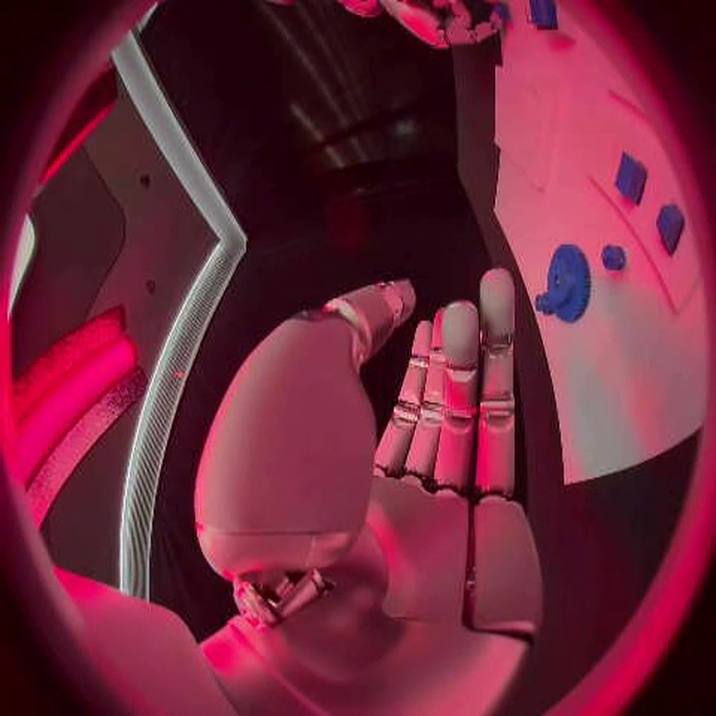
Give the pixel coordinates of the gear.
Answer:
(564, 282)

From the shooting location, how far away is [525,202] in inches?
7.63
